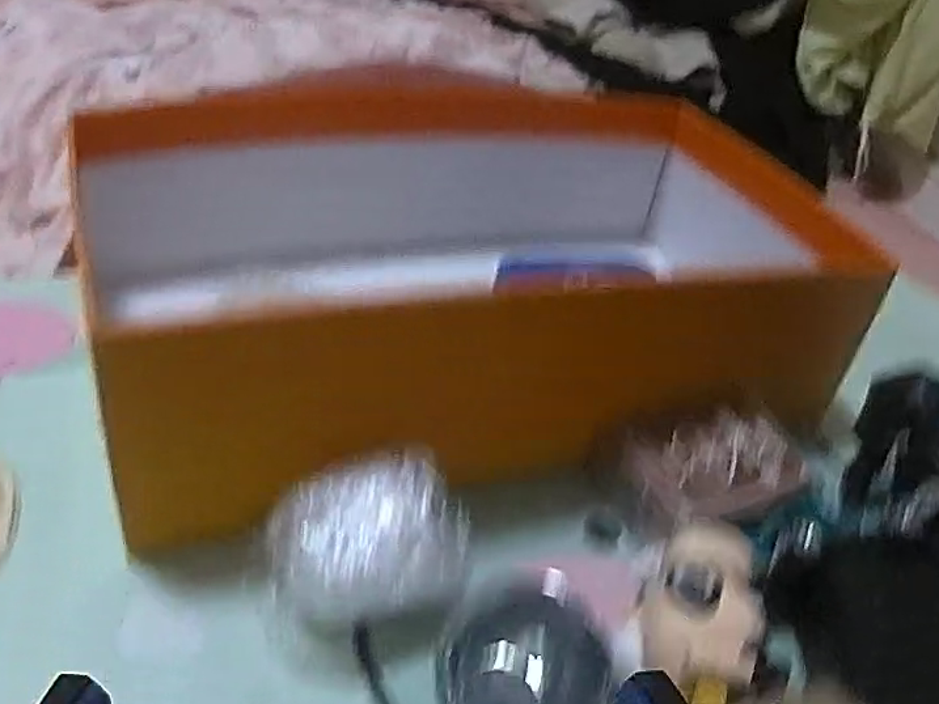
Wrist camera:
Question: Cropping steadily from the left border, which object starts losing pixels first: the doll-faced toy or the glittery silver ball?
Answer: the glittery silver ball

Question: If a detector's box slid from the glittery silver ball onto the pinkish tuft by mistake, did it slide left or right?
Answer: right

Question: Which side border of the image, left or right, has less space between it and the pinkish tuft?
Answer: right

Question: Which side edge, right or left, would the doll-faced toy leave the frame through if it took the longest horizontal path out?
Answer: left

Question: Treating the image as a 2D array with row 0 at the bottom, is the pinkish tuft in a higher-numbered row than the doll-faced toy?
Answer: yes

